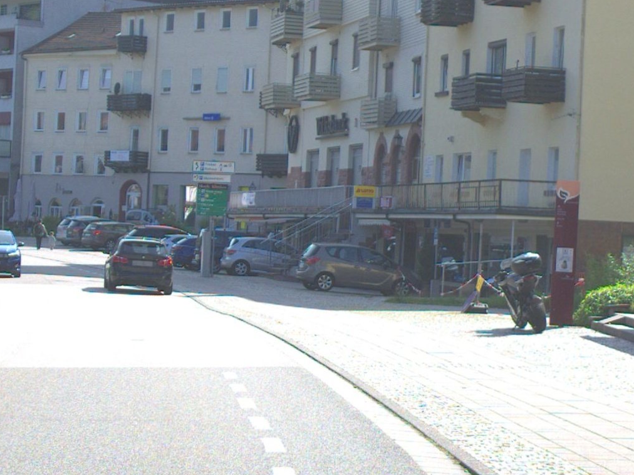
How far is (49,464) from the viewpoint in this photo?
46.4ft

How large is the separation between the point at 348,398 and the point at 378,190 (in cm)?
5781

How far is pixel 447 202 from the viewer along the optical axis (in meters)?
71.6

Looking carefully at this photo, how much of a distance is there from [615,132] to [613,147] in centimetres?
44

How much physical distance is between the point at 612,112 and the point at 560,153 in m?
3.70

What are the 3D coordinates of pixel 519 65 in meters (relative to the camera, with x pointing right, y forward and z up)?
(6.84, 72.81, 5.77)

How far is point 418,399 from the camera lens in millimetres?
20216

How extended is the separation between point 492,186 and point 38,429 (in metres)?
50.6

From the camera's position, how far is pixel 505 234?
73.6 meters

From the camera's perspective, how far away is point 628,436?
16.9 meters

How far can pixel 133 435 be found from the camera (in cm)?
1621

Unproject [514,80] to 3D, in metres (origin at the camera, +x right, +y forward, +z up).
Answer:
(6.56, 71.52, 5.19)

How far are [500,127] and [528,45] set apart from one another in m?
3.46

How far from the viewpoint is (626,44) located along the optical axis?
64.6 m

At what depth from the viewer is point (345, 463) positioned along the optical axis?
47.4 feet

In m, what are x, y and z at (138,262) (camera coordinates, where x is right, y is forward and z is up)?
(-4.89, 58.50, -0.67)

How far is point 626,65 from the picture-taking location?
64.6 metres

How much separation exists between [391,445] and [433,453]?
1.76 feet
